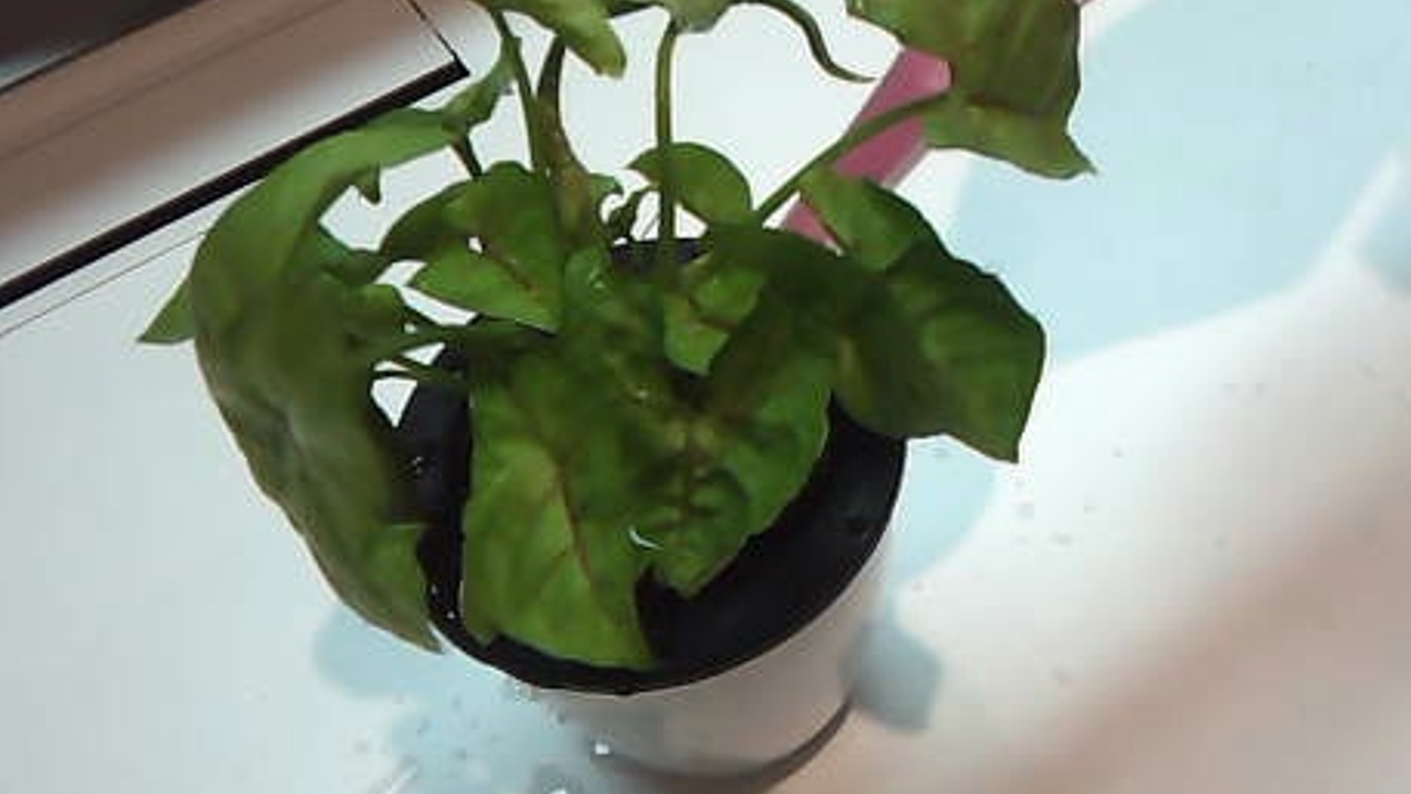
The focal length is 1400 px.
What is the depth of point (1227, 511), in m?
0.469
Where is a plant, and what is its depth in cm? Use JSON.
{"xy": [653, 387], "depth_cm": 27.3}
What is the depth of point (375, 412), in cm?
21.2
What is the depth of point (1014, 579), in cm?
46.2
